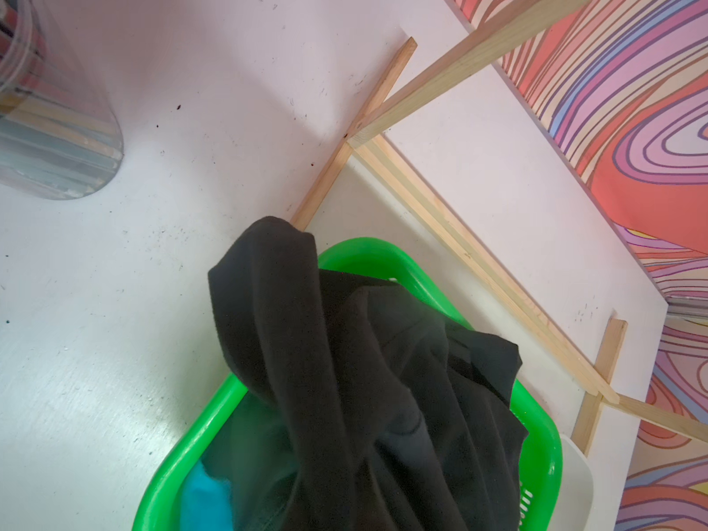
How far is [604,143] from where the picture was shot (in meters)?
0.510

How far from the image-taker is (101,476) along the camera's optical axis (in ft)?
0.728

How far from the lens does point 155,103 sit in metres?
0.233

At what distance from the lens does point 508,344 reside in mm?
265

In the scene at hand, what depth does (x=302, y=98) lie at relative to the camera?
296 millimetres

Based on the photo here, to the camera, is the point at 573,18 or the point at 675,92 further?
the point at 675,92

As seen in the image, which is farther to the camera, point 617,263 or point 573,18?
point 617,263

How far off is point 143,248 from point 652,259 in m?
0.909

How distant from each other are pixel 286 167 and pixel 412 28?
9.25 inches

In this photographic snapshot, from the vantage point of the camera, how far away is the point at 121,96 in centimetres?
22.1

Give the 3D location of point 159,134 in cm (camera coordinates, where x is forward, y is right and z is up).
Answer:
(23.5, -16.4, 10.3)

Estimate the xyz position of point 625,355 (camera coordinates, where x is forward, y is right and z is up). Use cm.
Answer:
(63.7, 53.5, -16.8)

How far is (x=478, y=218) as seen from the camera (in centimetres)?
42.5

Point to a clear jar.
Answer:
[10,115]

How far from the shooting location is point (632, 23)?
37.1 cm

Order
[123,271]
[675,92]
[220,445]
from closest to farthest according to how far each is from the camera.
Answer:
[220,445], [123,271], [675,92]

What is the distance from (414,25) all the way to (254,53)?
0.208 metres

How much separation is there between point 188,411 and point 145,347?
0.214 ft
